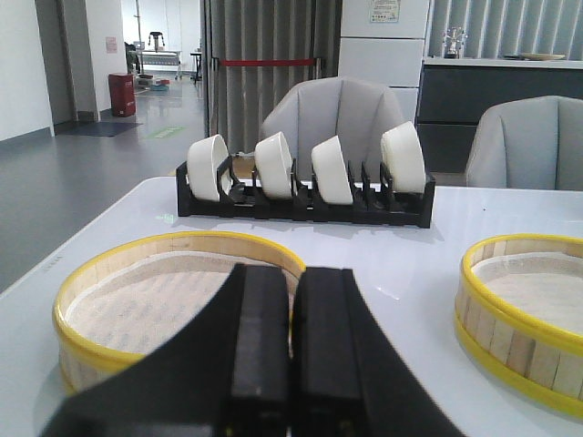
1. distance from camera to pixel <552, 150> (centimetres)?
105.6
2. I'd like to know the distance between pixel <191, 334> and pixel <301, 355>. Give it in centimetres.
2.0
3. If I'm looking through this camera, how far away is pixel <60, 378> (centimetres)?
37.6
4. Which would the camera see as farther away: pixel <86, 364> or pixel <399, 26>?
pixel <399, 26>
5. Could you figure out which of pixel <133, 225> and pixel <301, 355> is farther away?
pixel <133, 225>
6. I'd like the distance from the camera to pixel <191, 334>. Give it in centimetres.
8.2
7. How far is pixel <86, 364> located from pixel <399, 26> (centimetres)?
312.5
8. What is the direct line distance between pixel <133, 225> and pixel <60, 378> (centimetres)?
33.4
